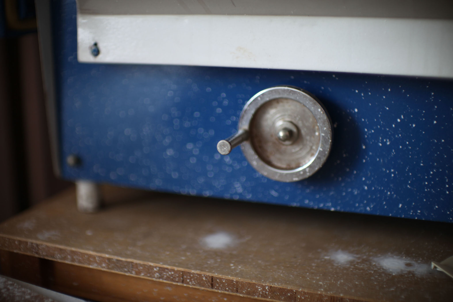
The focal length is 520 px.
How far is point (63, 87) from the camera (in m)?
0.606
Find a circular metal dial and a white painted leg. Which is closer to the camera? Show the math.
Circular metal dial: pixel (286, 133), depth ≈ 51.7 cm
White painted leg: pixel (88, 196), depth ≈ 63.5 cm
Comparison: 51.7 < 63.5
Closer: circular metal dial
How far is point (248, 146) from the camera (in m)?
0.538
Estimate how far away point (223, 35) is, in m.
0.518
